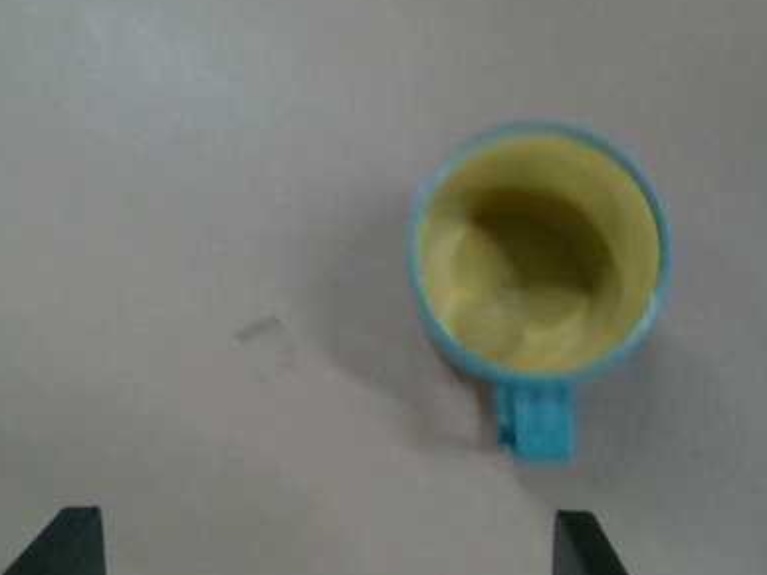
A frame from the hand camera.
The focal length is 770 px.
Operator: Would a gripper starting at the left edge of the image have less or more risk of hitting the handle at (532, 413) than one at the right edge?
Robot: less
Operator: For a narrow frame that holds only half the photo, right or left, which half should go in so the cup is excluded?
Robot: left
